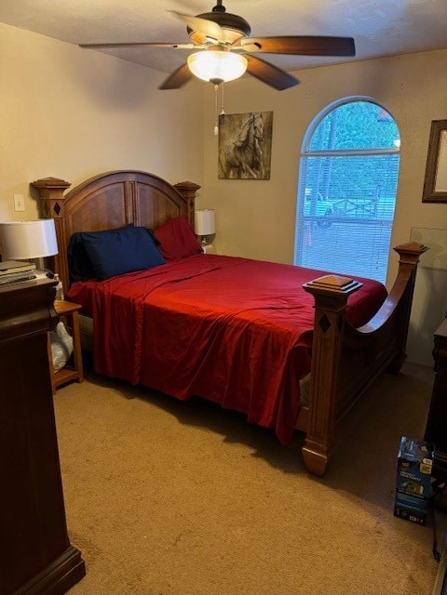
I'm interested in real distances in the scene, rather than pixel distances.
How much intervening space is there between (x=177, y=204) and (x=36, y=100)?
1.64 metres

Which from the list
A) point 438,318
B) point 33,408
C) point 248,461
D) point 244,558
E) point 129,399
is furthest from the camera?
point 438,318

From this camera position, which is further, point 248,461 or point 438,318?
point 438,318

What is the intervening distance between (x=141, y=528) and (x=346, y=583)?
0.86 metres

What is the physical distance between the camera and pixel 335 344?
1.96 m

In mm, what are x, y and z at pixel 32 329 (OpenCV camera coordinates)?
(-581, 98, 1257)

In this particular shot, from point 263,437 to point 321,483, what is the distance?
0.47 m

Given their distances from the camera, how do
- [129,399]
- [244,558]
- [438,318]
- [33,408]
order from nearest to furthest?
[33,408] → [244,558] → [129,399] → [438,318]

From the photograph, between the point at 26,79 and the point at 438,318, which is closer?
the point at 26,79

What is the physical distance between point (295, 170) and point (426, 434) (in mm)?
2862

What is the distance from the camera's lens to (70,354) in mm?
3035

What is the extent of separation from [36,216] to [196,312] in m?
1.57

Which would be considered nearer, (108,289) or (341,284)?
(341,284)

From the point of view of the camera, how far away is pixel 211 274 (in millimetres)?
3377

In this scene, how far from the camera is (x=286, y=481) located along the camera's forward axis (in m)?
2.10

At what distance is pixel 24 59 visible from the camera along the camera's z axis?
2.89 meters

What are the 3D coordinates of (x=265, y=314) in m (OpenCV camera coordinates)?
(0.24, 0.10, 2.34)

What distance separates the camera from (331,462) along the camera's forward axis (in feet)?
7.33

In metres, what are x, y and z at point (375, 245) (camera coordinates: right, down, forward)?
(1.42, -0.48, 3.87)

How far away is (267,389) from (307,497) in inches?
21.8

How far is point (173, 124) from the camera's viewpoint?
423cm

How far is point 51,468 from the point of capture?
1.39 meters

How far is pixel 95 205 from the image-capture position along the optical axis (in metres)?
3.48
